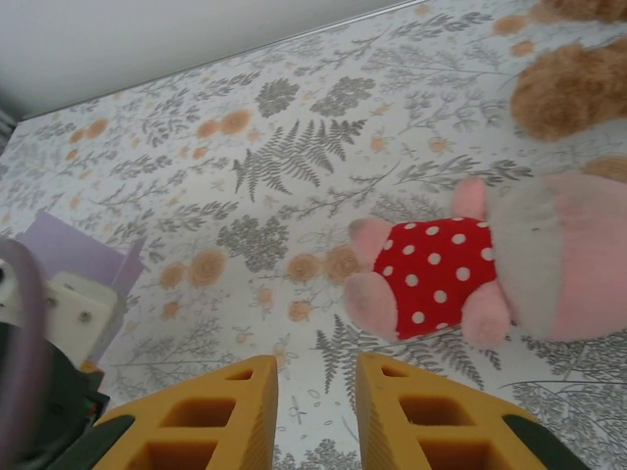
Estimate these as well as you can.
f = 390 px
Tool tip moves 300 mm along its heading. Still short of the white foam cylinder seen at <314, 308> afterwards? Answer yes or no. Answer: no white foam cylinder visible
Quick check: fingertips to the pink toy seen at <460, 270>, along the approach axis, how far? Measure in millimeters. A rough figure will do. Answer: 133
